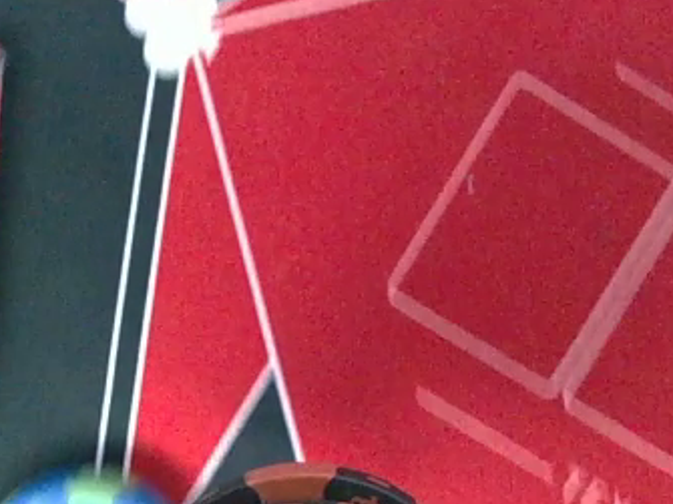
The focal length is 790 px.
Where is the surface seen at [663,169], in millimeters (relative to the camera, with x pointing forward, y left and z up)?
(144, -58, 15)

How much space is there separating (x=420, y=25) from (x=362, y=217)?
35 millimetres

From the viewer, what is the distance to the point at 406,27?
0.141 m

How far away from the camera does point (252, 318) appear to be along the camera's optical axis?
13.8 cm

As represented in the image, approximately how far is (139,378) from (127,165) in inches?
1.48

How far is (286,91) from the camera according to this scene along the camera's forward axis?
0.140 m

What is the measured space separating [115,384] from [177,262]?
24 mm

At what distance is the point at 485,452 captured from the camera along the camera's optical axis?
0.141 metres

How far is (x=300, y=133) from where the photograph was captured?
5.50 inches

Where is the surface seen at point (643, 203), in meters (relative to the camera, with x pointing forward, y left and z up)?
(0.144, -0.055, 0.008)

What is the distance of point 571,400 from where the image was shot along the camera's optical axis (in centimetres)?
14.2

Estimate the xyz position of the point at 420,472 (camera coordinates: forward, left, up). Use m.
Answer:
(0.140, -0.015, -0.040)

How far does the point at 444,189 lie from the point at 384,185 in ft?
0.035

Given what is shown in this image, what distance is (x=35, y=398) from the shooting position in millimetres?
135

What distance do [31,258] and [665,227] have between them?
11.3cm

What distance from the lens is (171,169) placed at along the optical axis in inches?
5.43

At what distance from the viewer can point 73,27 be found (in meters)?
0.137

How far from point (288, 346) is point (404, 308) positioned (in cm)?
2.2
